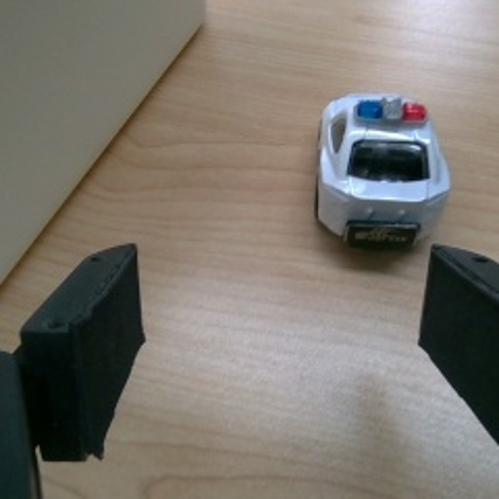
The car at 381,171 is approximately 3.9 centimeters in width.
